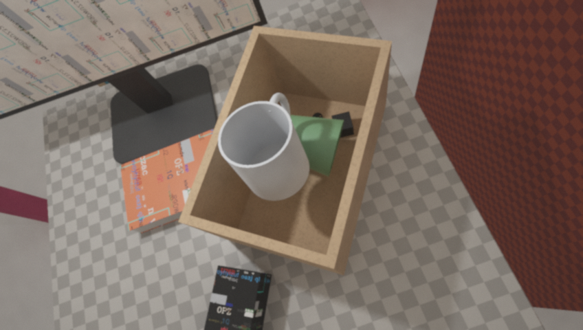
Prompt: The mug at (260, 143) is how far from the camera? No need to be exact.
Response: 490mm.

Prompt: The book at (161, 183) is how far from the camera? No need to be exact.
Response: 620mm.

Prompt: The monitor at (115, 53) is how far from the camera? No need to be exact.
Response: 534mm.

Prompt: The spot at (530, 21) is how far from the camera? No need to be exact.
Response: 610mm.

